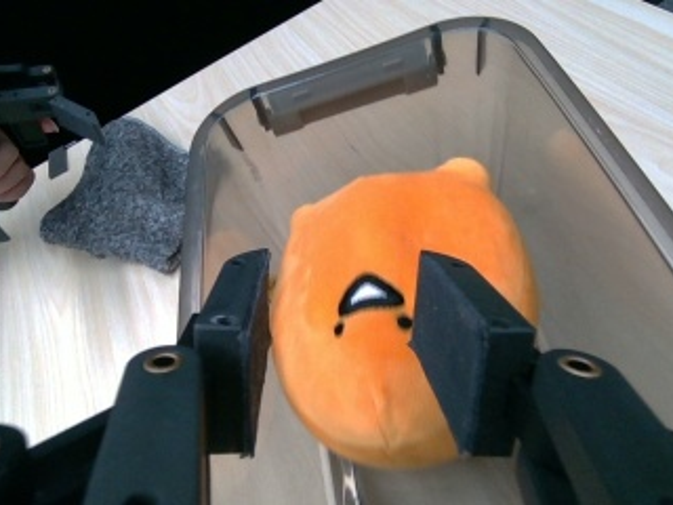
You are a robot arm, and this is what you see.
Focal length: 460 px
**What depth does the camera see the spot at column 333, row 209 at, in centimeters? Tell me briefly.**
Looks like 21.3 centimeters.

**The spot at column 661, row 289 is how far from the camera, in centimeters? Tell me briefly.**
Maybe 14.6 centimeters.

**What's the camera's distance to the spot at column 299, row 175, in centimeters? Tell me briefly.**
That's 27.1 centimeters.

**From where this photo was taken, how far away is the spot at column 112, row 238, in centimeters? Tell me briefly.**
I'd estimate 35.5 centimeters.

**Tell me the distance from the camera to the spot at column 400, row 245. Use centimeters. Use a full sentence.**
The camera is 18.6 centimeters from the spot at column 400, row 245.

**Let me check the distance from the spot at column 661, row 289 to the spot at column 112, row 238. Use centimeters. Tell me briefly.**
Just about 34.9 centimeters.

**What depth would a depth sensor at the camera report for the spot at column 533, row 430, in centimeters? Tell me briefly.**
About 7.1 centimeters.

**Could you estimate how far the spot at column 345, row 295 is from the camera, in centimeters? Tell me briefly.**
17.8 centimeters or so.

